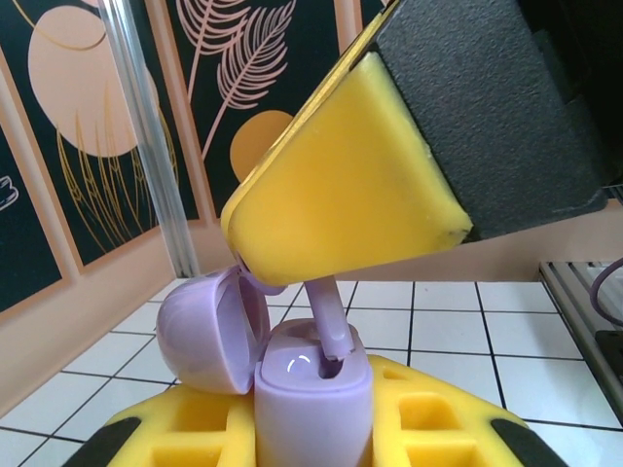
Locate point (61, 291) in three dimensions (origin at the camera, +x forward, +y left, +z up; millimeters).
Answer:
(610, 396, -89)

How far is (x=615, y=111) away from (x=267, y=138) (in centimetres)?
69.6

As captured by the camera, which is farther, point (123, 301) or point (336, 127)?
point (123, 301)

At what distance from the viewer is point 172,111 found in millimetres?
771

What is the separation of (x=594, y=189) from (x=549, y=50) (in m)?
0.026

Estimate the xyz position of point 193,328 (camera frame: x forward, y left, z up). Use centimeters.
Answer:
(6.1, 1.9, -1.5)

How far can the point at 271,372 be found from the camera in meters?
0.062

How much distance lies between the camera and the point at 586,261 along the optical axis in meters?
0.655

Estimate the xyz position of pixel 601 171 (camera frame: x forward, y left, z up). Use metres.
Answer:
(0.072, -0.055, 0.012)

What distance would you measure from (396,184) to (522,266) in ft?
2.397

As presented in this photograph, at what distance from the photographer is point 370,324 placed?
0.573 m

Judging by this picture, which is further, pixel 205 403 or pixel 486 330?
pixel 486 330

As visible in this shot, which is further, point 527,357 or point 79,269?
point 79,269

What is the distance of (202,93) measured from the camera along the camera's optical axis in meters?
0.740

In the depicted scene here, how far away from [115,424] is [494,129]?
0.077 metres

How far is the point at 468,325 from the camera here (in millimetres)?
537

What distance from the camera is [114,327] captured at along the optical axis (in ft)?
2.232

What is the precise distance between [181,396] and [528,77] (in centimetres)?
8.1

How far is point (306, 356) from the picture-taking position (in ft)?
0.223

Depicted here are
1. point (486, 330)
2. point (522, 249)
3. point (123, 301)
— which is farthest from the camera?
point (123, 301)

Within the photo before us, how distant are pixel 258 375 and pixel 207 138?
768 millimetres

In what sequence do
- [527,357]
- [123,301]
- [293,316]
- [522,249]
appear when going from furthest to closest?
[123,301] > [522,249] > [293,316] > [527,357]

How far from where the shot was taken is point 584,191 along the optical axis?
0.068 meters
